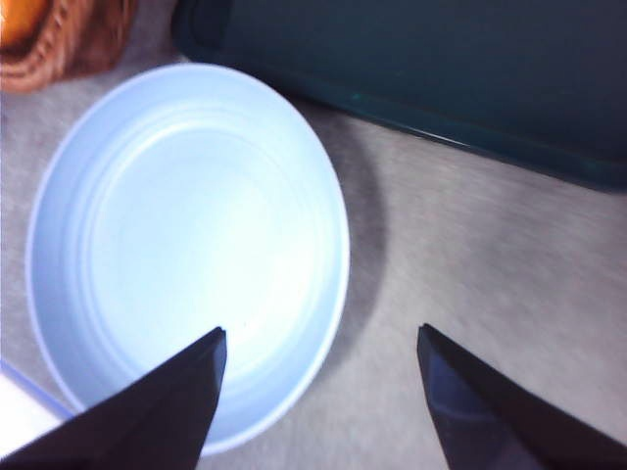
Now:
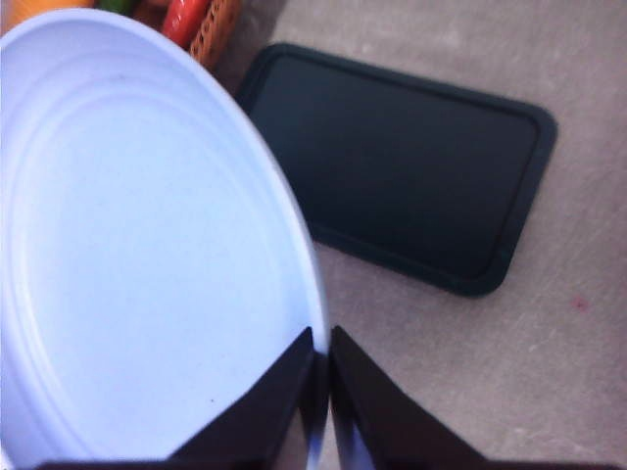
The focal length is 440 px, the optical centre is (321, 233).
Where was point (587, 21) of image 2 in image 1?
out of view
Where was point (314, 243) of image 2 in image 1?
[348, 118]
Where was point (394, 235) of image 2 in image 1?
[480, 93]
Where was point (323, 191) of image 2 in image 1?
[360, 30]
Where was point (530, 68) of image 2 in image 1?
out of view
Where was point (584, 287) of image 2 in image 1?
out of view
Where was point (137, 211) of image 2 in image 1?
out of view
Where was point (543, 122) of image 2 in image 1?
out of view
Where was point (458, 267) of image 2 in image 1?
[598, 141]
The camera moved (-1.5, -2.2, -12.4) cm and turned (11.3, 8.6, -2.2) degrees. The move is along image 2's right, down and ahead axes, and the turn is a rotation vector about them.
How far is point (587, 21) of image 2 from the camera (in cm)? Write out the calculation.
In image 1: out of view, so can't triangulate
Depth ≈ 36.7 cm
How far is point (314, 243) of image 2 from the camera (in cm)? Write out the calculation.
In image 1: (348, 118)
Lens distortion: small
Corrected for the turn = (348, 118) rotated by (-11.3, -8.6, 2.2) degrees = (284, 207)
Parallax in y = 207 − 243 = -36 px
Pixels from centre = 207 − 233 = -26 px
Depth = (focal length × move down − pixels from centre × move ahead) ÷ parallax = (440 × (-2.2) − (-26) × (-12.4)) ÷ (-36) = (-968 − 322.4) ÷ (-36) = -1290.4 ÷ (-36) = 35.8 cm
